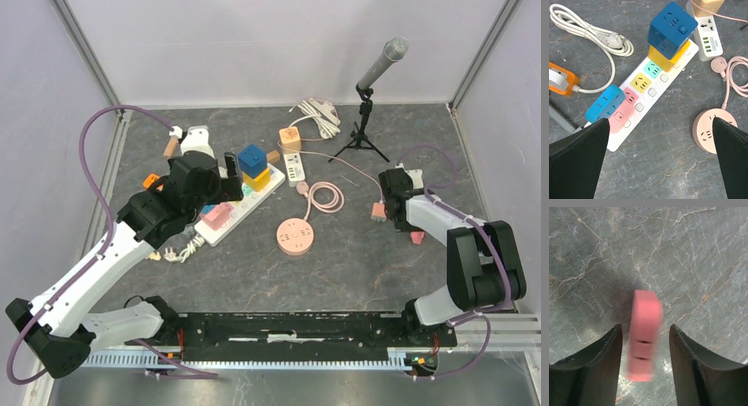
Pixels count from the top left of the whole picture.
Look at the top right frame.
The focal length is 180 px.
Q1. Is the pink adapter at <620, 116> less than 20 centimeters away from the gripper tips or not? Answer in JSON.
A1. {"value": true}

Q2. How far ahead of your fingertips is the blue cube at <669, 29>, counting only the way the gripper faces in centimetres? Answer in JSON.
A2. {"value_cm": 18.5}

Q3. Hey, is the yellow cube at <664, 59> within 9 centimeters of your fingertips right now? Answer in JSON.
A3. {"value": false}

